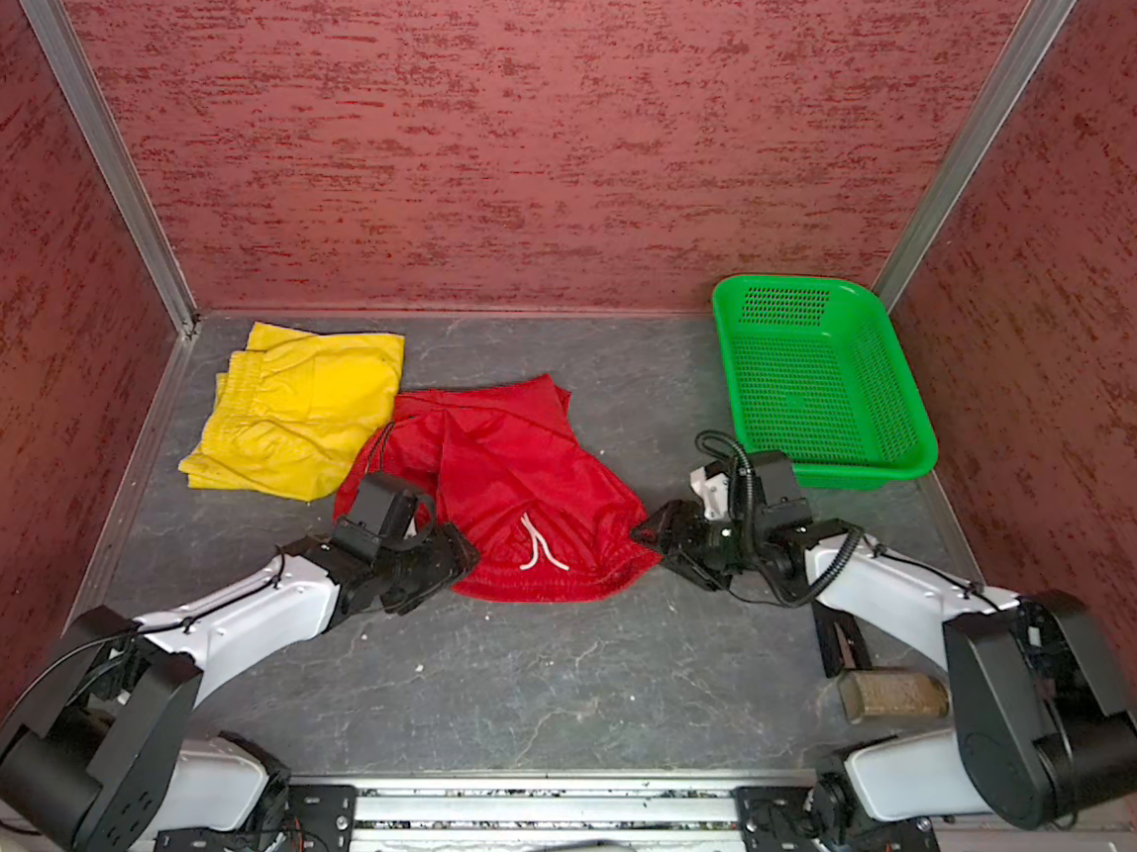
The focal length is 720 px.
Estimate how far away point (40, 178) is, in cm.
88.5
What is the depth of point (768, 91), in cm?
95.6
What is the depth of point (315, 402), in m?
1.091
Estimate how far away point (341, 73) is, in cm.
93.7
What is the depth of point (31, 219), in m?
0.865
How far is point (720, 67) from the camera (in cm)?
92.9
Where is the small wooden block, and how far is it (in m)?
(865, 694), 0.800 m
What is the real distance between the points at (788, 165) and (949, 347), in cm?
36.7
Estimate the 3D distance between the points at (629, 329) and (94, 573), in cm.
89.2
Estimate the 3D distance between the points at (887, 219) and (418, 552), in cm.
89.3
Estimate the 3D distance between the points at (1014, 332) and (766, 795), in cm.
66.2
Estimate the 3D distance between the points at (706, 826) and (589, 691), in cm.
17.8
